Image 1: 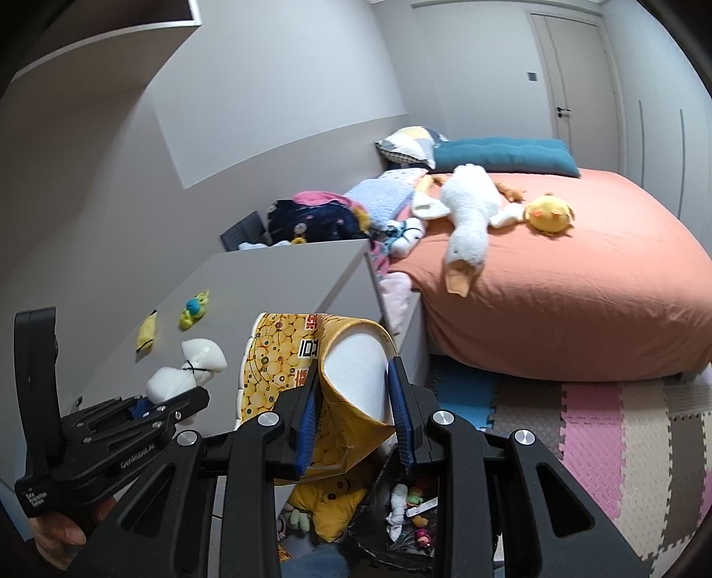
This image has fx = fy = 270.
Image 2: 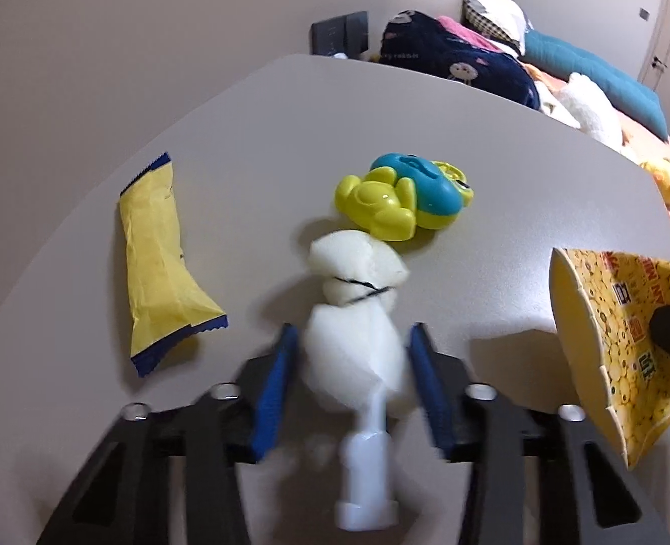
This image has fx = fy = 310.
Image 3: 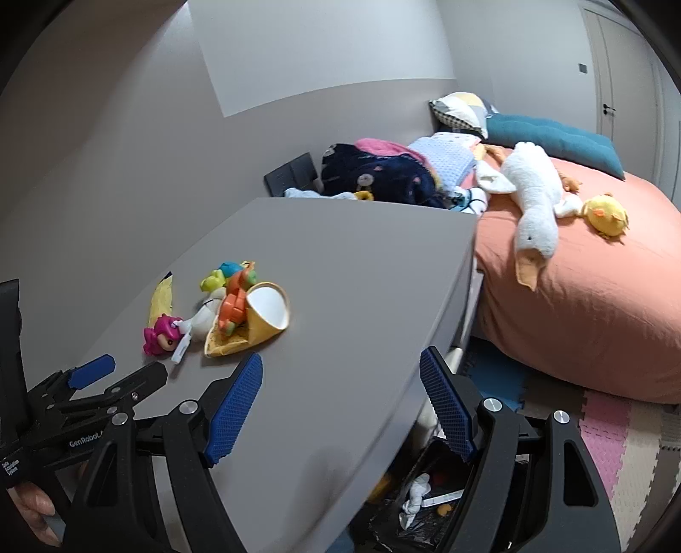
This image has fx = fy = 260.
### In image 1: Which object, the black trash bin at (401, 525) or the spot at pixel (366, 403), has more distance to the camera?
The black trash bin at (401, 525).

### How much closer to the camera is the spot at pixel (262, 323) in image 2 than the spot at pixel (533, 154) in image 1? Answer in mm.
1223 mm.

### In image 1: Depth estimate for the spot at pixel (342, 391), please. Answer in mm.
100 mm.

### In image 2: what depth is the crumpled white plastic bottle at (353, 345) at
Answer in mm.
97 mm.

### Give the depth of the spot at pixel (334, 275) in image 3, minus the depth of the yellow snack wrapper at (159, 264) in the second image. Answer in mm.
180 mm.

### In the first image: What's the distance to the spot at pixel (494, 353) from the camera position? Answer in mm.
858 mm.

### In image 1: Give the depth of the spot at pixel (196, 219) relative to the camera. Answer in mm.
651 mm.

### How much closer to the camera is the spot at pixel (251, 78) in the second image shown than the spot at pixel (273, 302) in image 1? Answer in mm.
111 mm.

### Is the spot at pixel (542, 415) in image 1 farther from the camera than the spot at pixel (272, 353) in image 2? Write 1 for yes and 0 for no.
1

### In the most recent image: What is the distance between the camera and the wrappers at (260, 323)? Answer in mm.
224 mm.

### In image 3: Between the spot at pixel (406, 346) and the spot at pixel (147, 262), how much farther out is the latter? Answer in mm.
203 mm.

